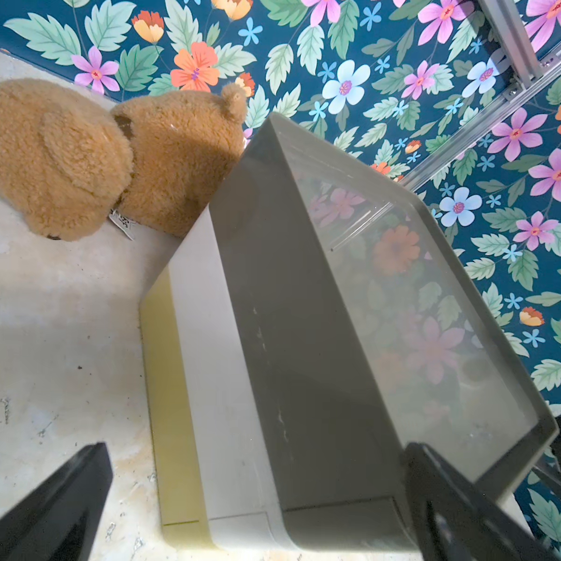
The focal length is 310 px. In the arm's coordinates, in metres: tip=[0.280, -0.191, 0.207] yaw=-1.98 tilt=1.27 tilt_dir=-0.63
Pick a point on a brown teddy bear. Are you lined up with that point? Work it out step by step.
Brown teddy bear: pixel (71, 155)
Where the gripper would land, going straight down: (95, 526)
Gap right in the picture ≈ -0.108 m
Gap up in the picture ≈ 0.190 m
Picture right, in the arm's axes = (cos(yaw), sin(yaw)) = (cos(-1.98), sin(-1.98)) = (-0.398, -0.917)
Picture up, in the arm's axes = (-sin(yaw), cos(yaw)) = (0.917, -0.398)
Move = gap right * picture right + gap up * picture up = -0.108 * (-0.398, -0.917) + 0.190 * (0.917, -0.398) = (0.217, 0.023) m
New position = tip + move = (0.280, -0.191) + (0.217, 0.023) = (0.497, -0.168) m
Distance to move = sqrt(0.217^2 + 0.023^2) = 0.218 m
Lined up (within 0.02 m)? 0.218 >= 0.02, so no
